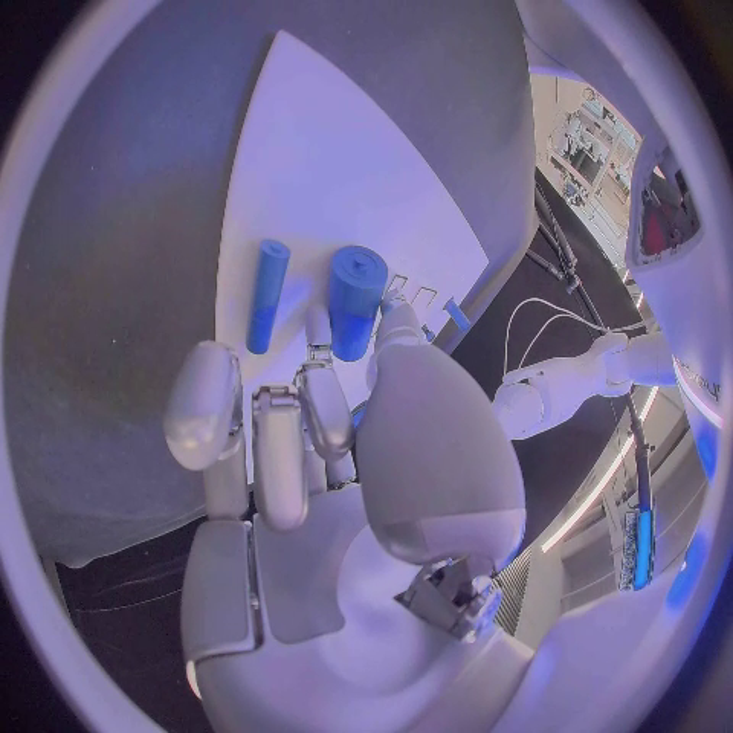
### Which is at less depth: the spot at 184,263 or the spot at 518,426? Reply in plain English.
Comparing the spot at 184,263 with the spot at 518,426, the nearer to the camera is the spot at 184,263.

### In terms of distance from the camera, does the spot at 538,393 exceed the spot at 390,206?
yes

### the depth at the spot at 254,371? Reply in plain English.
The z-distance from the camera to the spot at 254,371 is 13.6 centimetres.

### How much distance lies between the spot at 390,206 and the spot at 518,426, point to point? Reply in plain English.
In the real scene, the spot at 390,206 and the spot at 518,426 are separated by 37.4 centimetres, point to point.

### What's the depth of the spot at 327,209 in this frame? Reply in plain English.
The range from the camera to the spot at 327,209 is 9.2 centimetres.

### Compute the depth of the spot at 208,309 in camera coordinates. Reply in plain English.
The camera is separated from the spot at 208,309 by 8.9 centimetres.

